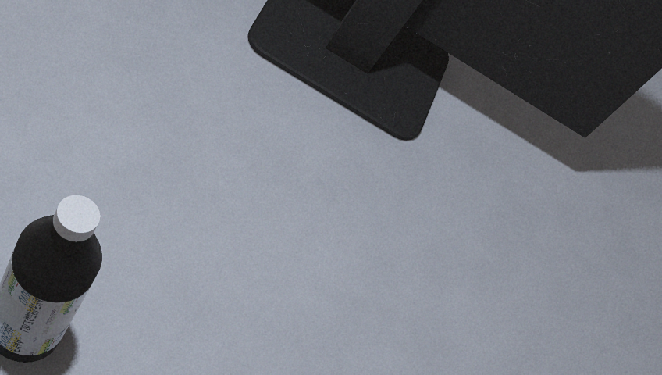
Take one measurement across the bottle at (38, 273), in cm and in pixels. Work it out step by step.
True size: about 6.1 cm
Edges: (10, 258), (83, 297)
Apparent size = sqrt((83 - 10)^2 + (297 - 258)^2) = 83 px
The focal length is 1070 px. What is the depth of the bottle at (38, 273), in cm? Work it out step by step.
Depth = focal length * true size / apparent size = 1070 * 6.1 / 83 = 78.6 cm
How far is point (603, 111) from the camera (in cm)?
116.1
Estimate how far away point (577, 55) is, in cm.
112.0
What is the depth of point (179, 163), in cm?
104.1
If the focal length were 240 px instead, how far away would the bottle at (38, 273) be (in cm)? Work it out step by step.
Depth = focal length * true size / apparent size = 240 * 6.1 / 83 = 17.6 cm
